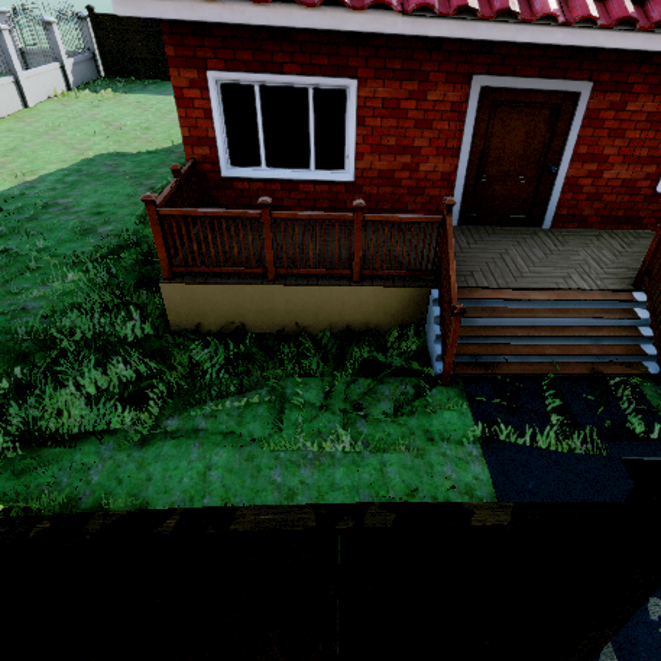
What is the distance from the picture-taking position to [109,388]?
5.80m

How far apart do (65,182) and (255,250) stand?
22.3ft

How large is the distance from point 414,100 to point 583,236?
11.7 feet

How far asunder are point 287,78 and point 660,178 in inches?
239

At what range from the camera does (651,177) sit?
7063mm

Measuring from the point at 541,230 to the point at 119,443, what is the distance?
6.91m

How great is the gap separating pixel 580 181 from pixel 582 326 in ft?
9.02

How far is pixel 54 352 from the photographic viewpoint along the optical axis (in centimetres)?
620

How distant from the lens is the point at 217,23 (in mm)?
6170

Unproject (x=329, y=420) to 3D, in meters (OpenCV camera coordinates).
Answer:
(0.01, 1.01, 5.21)

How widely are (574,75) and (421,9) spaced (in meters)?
2.51

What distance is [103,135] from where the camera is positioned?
14341mm

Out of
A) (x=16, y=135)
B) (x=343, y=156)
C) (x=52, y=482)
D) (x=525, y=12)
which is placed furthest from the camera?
(x=16, y=135)

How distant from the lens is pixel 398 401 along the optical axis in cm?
520

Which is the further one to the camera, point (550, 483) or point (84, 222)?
point (84, 222)

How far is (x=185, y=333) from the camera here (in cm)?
677

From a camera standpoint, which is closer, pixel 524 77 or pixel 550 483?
pixel 550 483

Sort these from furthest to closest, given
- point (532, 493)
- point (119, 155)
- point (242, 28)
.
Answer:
point (119, 155)
point (242, 28)
point (532, 493)

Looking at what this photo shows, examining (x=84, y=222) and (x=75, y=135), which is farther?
(x=75, y=135)

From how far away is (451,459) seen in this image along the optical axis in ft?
15.6

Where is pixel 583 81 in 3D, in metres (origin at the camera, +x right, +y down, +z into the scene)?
(3.62, -3.54, 6.28)

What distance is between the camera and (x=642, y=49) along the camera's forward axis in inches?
238

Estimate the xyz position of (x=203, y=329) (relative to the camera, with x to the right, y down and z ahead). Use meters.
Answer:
(-1.69, -0.01, 6.56)
